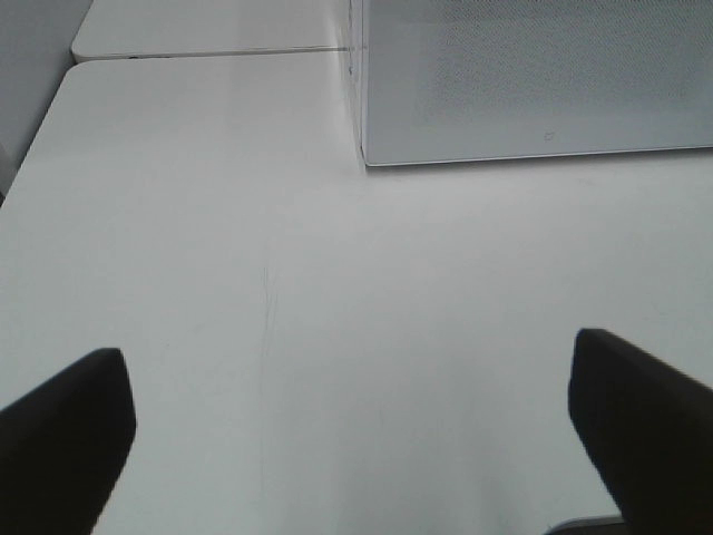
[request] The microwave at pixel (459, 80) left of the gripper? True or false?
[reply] False
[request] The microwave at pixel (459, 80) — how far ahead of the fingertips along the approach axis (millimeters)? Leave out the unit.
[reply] 383
